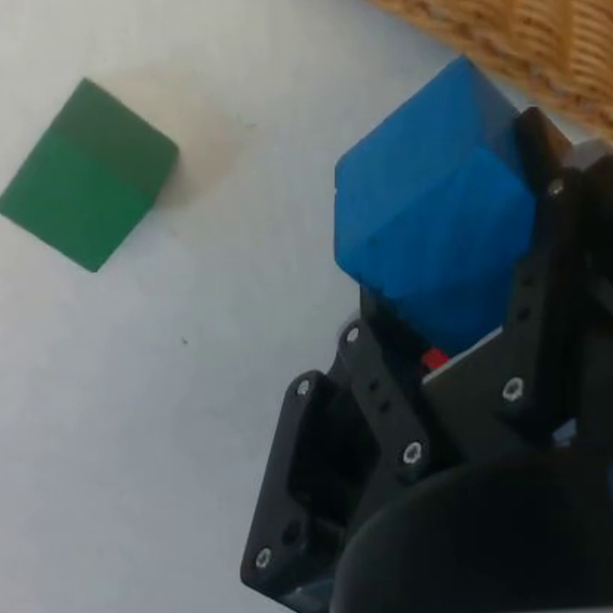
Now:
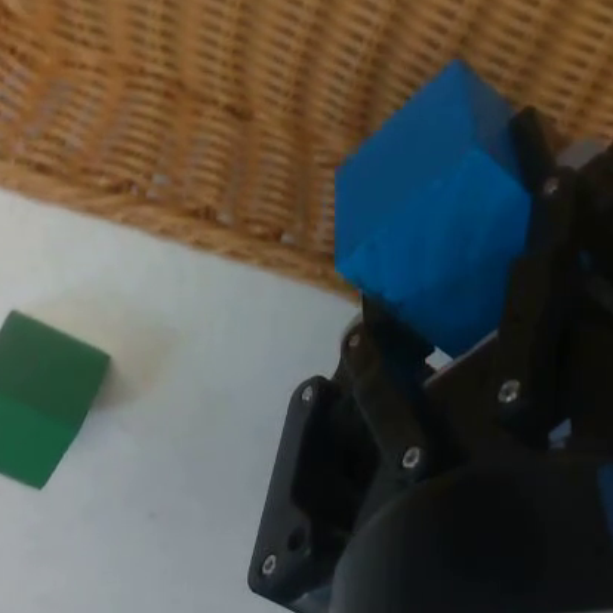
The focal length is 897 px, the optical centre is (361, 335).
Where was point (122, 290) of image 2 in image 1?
[209, 70]
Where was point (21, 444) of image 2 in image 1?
[86, 216]
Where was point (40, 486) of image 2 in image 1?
[95, 269]
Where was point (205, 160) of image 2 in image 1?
out of view
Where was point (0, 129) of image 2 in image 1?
out of view
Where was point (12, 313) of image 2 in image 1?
[84, 81]
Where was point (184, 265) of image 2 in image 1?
[281, 48]
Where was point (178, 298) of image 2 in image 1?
[267, 87]
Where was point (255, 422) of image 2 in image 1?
[315, 246]
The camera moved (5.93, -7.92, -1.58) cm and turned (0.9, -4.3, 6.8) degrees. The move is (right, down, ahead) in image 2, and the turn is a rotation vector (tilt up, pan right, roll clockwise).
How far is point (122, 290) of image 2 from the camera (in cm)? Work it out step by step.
Same point in image 1: (209, 70)
Lens distortion: small
Corrected for the turn = (209, 70) rotated by (-0.9, 4.3, -6.8) degrees = (249, 104)
Disparity in y = 104 − 290 = -186 px
Pixels from centre = 104 − 335 = -231 px
Depth = (focal length × move down − pixels from centre × move ahead) ÷ disparity = (897 × (-7.92) − (-231) × (-1.58)) ÷ (-186) = (-7104.24 − 364.98) ÷ (-186) = -7469.22 ÷ (-186) = 40.2 cm
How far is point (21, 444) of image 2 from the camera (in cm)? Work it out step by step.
Same point in image 1: (86, 216)
Lens distortion: small
Corrected for the turn = (86, 216) rotated by (-0.9, 4.3, -6.8) degrees = (147, 261)
Disparity in y = 261 − 444 = -183 px
Pixels from centre = 261 − 335 = -74 px
Depth = (focal length × move down − pixels from centre × move ahead) ÷ disparity = (897 × (-7.92) − (-74) × (-1.58)) ÷ (-183) = (-7104.24 − 116.92) ÷ (-183) = -7221.16 ÷ (-183) = 39.5 cm
